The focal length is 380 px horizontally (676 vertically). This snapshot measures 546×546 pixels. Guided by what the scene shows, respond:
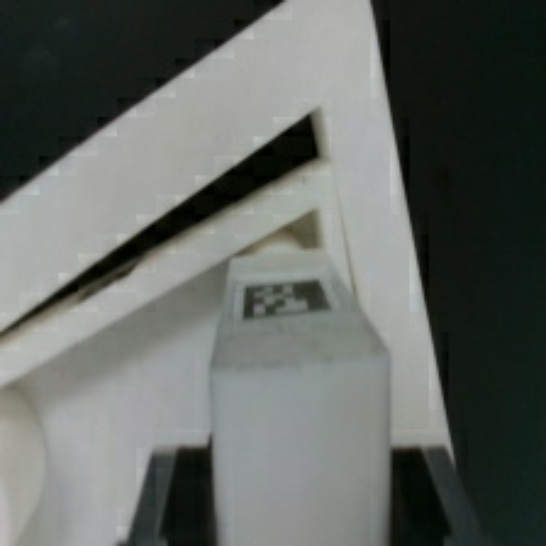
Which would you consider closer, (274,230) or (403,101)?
(274,230)

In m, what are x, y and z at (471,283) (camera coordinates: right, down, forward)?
(0.079, 0.003, 0.158)

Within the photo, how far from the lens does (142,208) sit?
123 mm

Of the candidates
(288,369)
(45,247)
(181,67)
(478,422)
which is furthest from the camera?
(478,422)

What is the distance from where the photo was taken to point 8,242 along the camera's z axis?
0.403 feet

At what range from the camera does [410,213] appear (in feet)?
0.506

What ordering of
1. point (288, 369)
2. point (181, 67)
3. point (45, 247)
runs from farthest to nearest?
1. point (181, 67)
2. point (45, 247)
3. point (288, 369)

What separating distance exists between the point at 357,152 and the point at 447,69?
5.2cm

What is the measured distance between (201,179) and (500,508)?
0.493 ft

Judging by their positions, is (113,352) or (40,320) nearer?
(40,320)

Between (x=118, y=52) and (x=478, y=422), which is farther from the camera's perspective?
(x=478, y=422)

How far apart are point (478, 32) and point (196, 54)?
107 millimetres

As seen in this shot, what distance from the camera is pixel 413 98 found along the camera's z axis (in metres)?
0.149

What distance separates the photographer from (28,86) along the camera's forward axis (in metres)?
0.143

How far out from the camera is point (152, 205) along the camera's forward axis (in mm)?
123

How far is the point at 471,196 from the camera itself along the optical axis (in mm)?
154

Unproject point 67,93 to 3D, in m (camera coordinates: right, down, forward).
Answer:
(-0.078, -0.037, 0.143)

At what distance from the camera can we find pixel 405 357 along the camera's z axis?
128 mm

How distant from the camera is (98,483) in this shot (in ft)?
0.519

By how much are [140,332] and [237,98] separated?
6.9 cm

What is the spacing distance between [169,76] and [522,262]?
146 mm

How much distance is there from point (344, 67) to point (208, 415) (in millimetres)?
92

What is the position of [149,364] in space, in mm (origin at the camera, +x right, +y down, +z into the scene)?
(-51, 21, 154)
